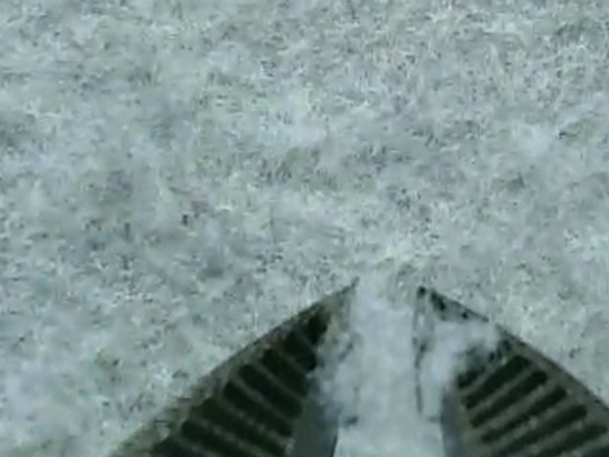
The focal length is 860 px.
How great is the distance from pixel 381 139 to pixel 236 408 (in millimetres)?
84

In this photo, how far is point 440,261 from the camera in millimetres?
169

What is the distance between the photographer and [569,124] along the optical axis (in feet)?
0.579

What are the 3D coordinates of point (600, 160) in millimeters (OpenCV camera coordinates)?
(62, -14, 174)

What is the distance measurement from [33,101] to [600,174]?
11.7cm

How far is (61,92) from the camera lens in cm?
18.0

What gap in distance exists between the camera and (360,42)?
0.600 feet

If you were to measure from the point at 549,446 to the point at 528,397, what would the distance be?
1.1cm

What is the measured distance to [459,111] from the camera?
0.584 feet

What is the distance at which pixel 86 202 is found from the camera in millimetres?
174

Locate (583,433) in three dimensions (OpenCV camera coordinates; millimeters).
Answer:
(31, 23, 95)

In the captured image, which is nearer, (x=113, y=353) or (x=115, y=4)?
(x=113, y=353)

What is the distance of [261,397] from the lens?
0.109 m

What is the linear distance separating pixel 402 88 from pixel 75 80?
0.067m

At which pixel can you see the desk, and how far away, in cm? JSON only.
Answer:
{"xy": [90, 14], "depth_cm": 18.6}

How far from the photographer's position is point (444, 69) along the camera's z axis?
0.181 m
